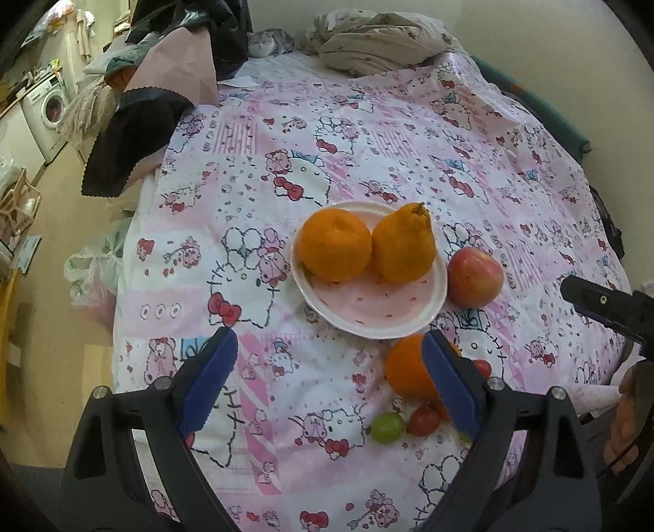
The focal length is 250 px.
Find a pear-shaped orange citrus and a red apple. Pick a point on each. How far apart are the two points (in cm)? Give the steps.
Pear-shaped orange citrus: pixel (403, 246), depth ~ 26.1 cm
Red apple: pixel (474, 276), depth ~ 26.8 cm
Gap in the image plane ~ 10.3 cm
Depth gap = 26.8 - 26.1 = 0.7 cm
Straight-line distance = sqrt(gap in the image plane**2 + depth gap**2) = sqrt(10.3**2 + 0.7**2) = 10.3 cm
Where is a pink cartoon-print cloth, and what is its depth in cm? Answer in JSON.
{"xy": [409, 135], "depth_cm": 50.6}
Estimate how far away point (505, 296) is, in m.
0.319
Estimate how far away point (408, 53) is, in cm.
61.0
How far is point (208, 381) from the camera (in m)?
0.079
